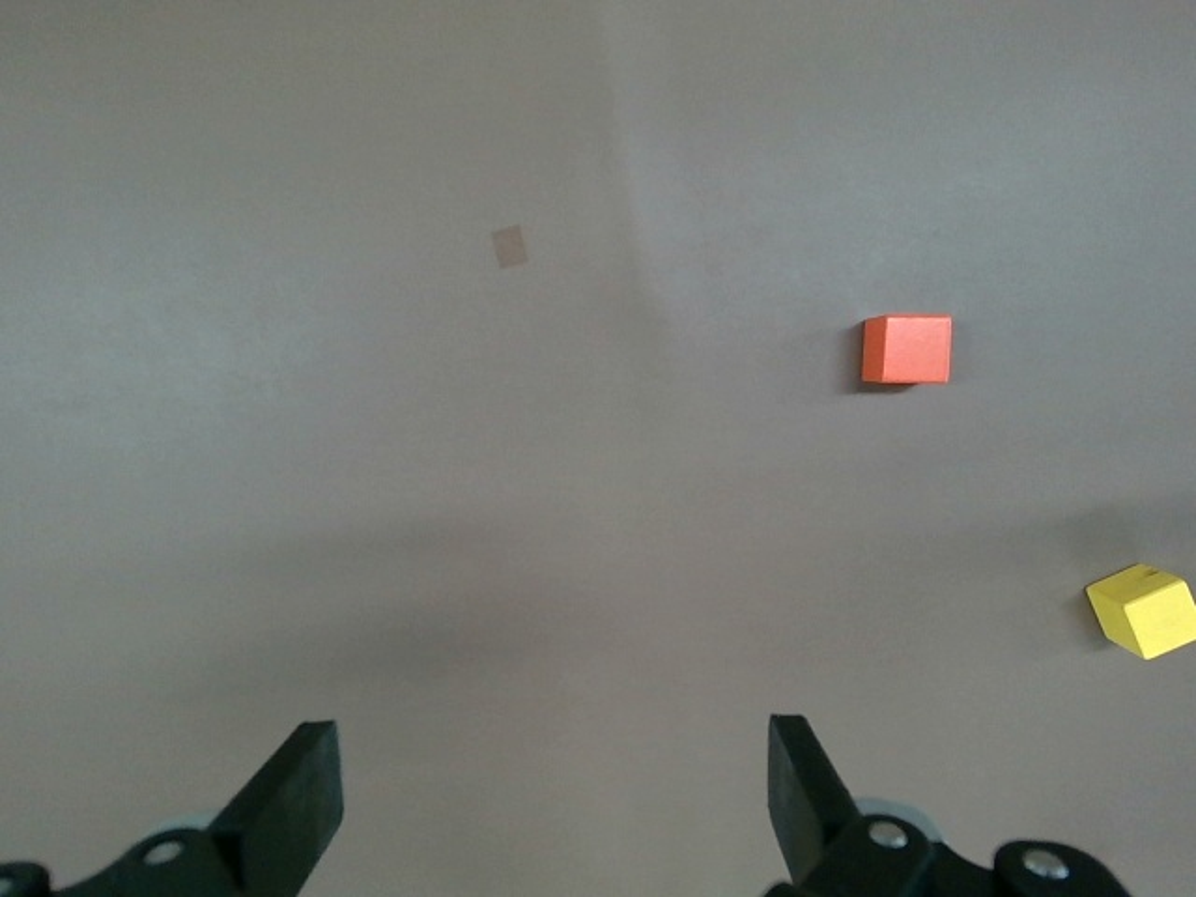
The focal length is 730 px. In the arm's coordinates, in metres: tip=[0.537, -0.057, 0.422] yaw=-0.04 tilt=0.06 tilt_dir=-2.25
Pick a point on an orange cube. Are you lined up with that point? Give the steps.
Orange cube: at (907, 346)
Where the gripper would land: (609, 463)
Offset right in the picture ≈ 0.218 m
Offset up in the picture ≈ 0.088 m
Picture right, in the arm's axes = (cos(yaw), sin(yaw)) = (cos(-0.04), sin(-0.04)) = (0.999, -0.040)
Picture up, in the arm's axes = (-sin(yaw), cos(yaw)) = (0.040, 0.999)
Move = offset right × picture right + offset up × picture up = 0.218 × (0.999, -0.040) + 0.088 × (0.040, 0.999) = (0.221, 0.079) m
Goal = tip + move = (0.537, -0.057) + (0.221, 0.079) = (0.758, 0.022) m
Distance to move = √(0.221² + 0.079²) = 0.235 m
Lined up (within 0.02 m)? 0.235 ≥ 0.02, so no
